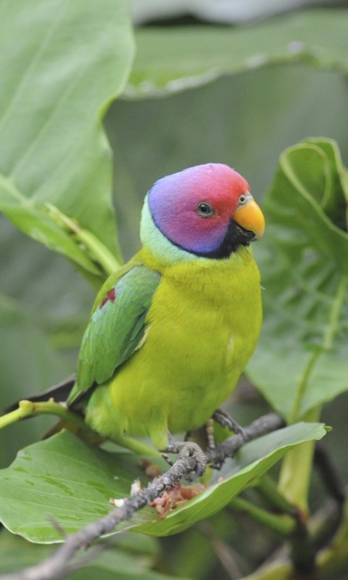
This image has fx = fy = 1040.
Operator: Tell me the distance from the camera to the green leaf located at x=235, y=478. [millimeters] Just the number.
Robot: 359
Operator: Tell me the distance from the camera to the parrot. [millimeters] Just the number.
Robot: 418
Operator: Tell me the distance from the camera to point x=206, y=230. [millimeters] Just the number.
Robot: 422
Operator: Tell me the distance from the camera to point x=325, y=341. [millimeters] Just the number.
Robot: 477
Operator: Tell me the distance from the camera to point x=284, y=324. [millimeters] Just the number.
Robot: 492
Operator: Tell me the distance from the camera to point x=167, y=213. [millimeters] Just the number.
Robot: 428
